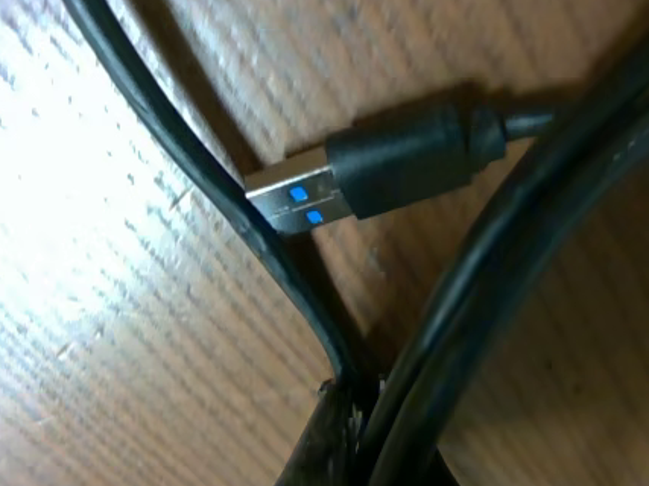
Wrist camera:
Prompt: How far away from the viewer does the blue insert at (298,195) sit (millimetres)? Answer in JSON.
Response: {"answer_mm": 74}

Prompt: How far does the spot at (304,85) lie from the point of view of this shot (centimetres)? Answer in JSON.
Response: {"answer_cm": 7}

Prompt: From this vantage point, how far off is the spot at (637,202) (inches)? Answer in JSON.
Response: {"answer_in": 3}

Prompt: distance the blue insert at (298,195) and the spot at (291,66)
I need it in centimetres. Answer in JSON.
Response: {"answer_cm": 2}

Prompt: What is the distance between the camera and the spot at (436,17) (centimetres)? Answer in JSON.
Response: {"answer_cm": 7}

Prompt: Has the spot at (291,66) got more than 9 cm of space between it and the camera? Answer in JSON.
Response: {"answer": false}

